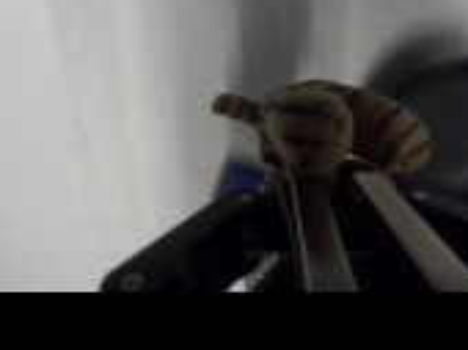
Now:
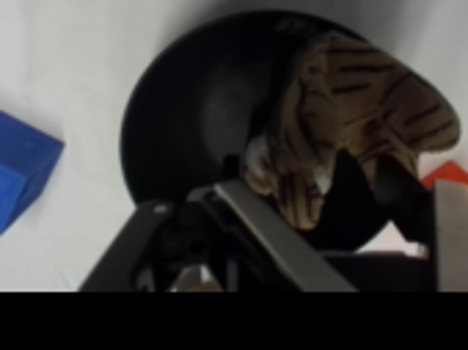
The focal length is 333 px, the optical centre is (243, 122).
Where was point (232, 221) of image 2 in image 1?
on the gripper
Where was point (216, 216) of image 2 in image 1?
on the gripper
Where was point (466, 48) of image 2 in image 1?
out of view
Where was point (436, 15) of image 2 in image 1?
out of view
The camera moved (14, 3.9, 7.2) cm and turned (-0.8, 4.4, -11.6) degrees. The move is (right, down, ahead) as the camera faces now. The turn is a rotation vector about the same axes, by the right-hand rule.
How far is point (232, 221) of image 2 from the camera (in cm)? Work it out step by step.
In image 1: it moves with the camera, so can't triangulate
Estimated depth ≈ 9.8 cm
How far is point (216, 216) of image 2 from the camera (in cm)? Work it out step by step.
In image 1: it moves with the camera, so can't triangulate
Estimated depth ≈ 10.1 cm
